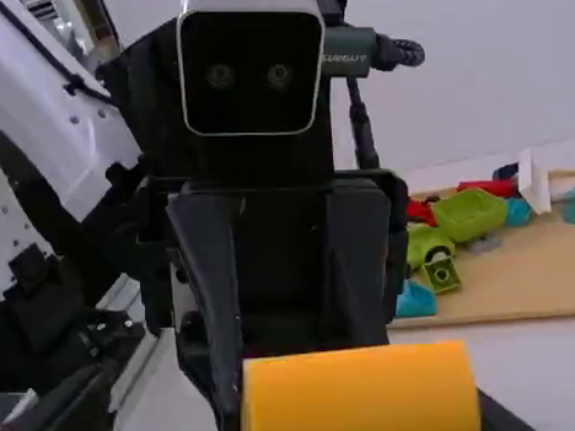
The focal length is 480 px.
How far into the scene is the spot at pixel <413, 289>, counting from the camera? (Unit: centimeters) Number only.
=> 50.0
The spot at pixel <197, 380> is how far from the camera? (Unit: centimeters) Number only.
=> 15.2
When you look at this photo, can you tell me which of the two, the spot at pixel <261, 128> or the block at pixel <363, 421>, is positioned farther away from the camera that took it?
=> spot at pixel <261, 128>
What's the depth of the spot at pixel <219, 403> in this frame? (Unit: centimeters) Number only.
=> 11.1
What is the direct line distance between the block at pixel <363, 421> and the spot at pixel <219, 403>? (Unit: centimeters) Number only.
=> 5.2
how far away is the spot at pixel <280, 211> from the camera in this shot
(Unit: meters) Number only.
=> 0.172
